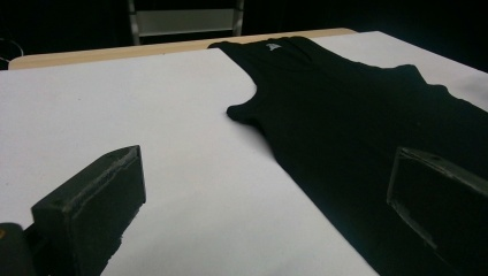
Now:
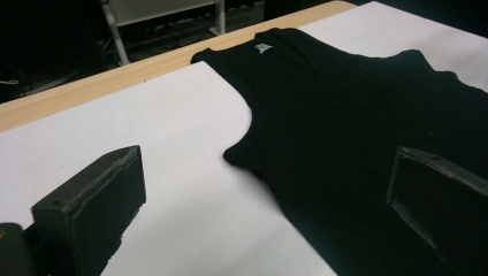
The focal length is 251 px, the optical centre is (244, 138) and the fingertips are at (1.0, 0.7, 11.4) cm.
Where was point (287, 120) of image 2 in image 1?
[288, 96]
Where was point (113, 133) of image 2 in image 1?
[128, 84]
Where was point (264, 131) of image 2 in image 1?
[266, 100]
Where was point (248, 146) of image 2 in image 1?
[251, 108]
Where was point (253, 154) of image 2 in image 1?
[254, 114]
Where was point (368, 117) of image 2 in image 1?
[363, 106]
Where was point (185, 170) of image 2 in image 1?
[190, 118]
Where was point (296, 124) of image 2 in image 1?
[296, 100]
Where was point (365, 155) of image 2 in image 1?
[358, 130]
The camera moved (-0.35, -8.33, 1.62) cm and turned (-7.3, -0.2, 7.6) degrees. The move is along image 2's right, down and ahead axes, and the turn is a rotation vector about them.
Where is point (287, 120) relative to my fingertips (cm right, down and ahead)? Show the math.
Match in image 1: (288, 96)
Lens distortion: small
Corrected for the turn = (288, 96) rotated by (7.3, 0.2, -7.6) degrees = (282, 57)
Disparity in y = 57 - 120 = -63 px
Pixels from centre = 57 - 138 = -81 px
Depth = (focal length * move down - pixels from centre * move ahead) / disparity = (251 * (-8.33) - (-81) * 1.62) / (-63) = (-2090.83 - (-131.22)) / (-63) = -1959.61 / (-63) = 31.1 cm
Right of the camera = (x - centre x) * depth / focal length = (287 - 244) * 31.1 / 251 = 5.3 cm
Down from the camera = (y - centre y) * depth / focal length = (120 - 138) * 31.1 / 251 = -2.2 cm
From the fingertips = (right, down, depth) - fingertips = (5.3, -2.2, 31.1) - (1.0, 0.7, 11.4) = (4.3, -2.9, 19.7) cm
Would closing now pinch that exact spot? no
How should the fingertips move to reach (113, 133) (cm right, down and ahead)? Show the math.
Match in image 1: (128, 84)
Lens distortion: small
Corrected for the turn = (128, 84) rotated by (7.3, 0.2, -7.6) degrees = (117, 66)
Disparity in y = 66 - 133 = -67 px
Pixels from centre = 66 - 138 = -72 px
Depth = (focal length * move down - pixels from centre * move ahead) / disparity = (251 * (-8.33) - (-72) * 1.62) / (-67) = (-2090.83 - (-116.64)) / (-67) = -1974.19 / (-67) = 29.5 cm
Right of the camera = (x - centre x) * depth / focal length = (113 - 244) * 29.5 / 251 = -15.4 cm
Down from the camera = (y - centre y) * depth / focal length = (133 - 138) * 29.5 / 251 = -0.6 cm
From the fingertips = (right, down, depth) - fingertips = (-15.4, -0.6, 29.5) - (1.0, 0.7, 11.4) = (-16.4, -1.3, 18.1) cm
Would closing now pinch that exact spot? no
